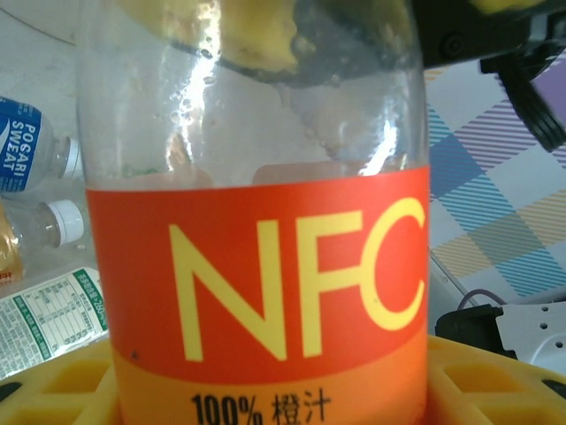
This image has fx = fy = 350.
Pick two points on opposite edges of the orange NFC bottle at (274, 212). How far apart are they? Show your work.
Actual size ≈ 5.8 cm
Endpoints: (91, 212), (427, 212)
Apparent size = 427 - 91 = 336 px
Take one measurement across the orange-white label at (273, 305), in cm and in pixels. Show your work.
Actual size ≈ 5.5 cm
Endpoints: (108, 316), (426, 295)
Apparent size = √((426 - 108)² + (316 - 295)²) = 319 px
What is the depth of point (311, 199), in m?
0.049
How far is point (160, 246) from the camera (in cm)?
4.9
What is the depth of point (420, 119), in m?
0.064
